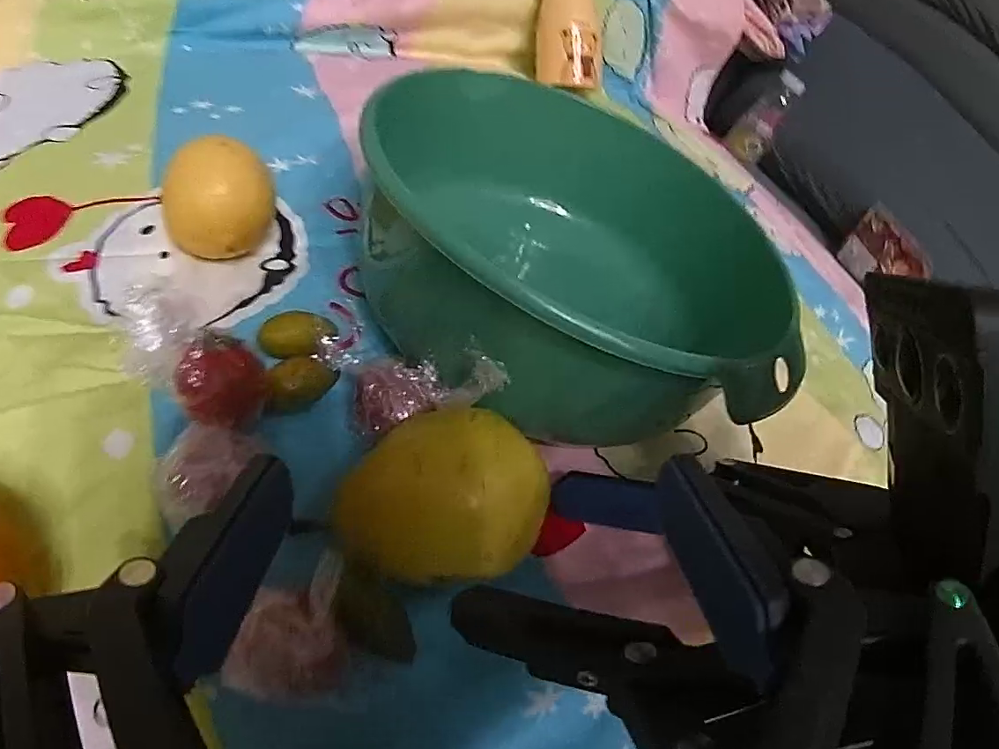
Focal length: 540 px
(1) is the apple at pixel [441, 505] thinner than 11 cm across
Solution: Yes.
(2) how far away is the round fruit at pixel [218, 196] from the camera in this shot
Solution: It's 20.1 cm away.
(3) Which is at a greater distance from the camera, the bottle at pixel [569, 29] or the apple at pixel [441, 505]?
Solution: the bottle
